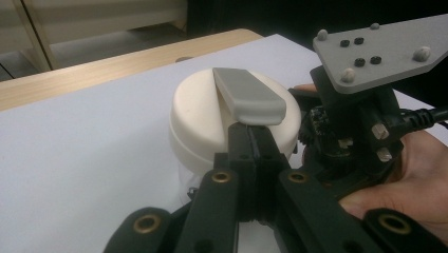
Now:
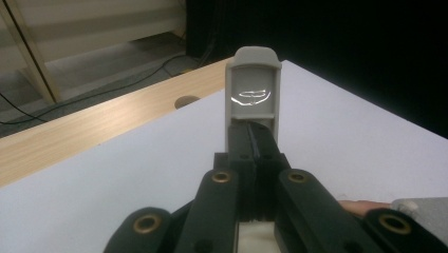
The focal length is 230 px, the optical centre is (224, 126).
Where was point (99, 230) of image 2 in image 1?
[113, 135]
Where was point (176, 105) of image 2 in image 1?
[177, 60]
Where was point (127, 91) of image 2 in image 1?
hidden
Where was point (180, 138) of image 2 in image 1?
[180, 82]
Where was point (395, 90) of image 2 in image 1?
hidden
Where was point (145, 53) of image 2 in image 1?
[146, 43]
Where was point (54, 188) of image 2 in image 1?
[75, 107]
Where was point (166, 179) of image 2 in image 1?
[167, 107]
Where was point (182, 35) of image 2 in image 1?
[182, 27]
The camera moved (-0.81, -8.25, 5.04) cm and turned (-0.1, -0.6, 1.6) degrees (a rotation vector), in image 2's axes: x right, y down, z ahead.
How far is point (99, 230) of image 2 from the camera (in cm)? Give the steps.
Same point in image 1: (113, 135)
Lens distortion: small
Without the rotation = (113, 135) rotated by (0.1, 0.6, -1.6) degrees = (116, 138)
Parallax in y = 138 − 230 = -92 px
Pixels from centre = 138 − 126 = 12 px
Depth = (focal length × move down − pixels from centre × move ahead) / parallax = (230 × (-8.25) − 12 × 5.04) / (-92) = (-1897.5 − 60.48) / (-92) = -1957.98 / (-92) = 21.3 cm
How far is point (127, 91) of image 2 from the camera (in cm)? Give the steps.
Same point in image 1: hidden, so can't triangulate
Depth ≈ 140.3 cm
